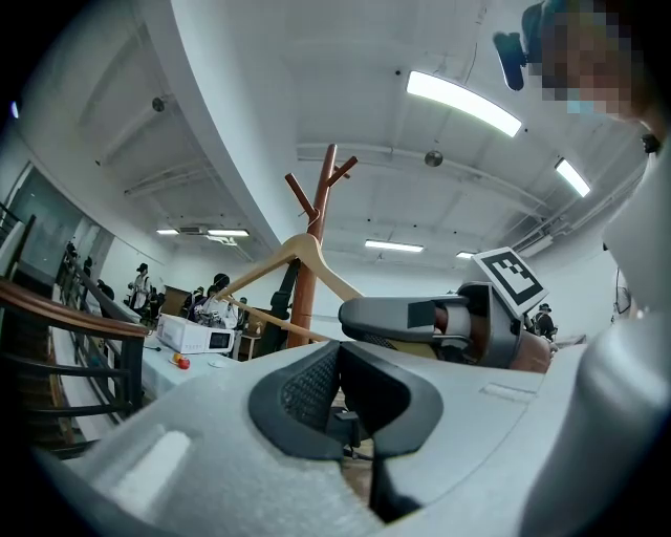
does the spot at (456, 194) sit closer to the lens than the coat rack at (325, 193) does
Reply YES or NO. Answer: NO
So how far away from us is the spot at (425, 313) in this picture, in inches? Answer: Looks like 4.0 inches.
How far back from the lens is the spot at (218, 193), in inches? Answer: It's 108.7 inches away.
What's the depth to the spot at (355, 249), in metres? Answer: 4.227 metres.
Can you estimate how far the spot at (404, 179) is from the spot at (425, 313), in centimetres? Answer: About 283.3 centimetres.
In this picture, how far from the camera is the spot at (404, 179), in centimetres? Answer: Somewhere near 229.9 centimetres.
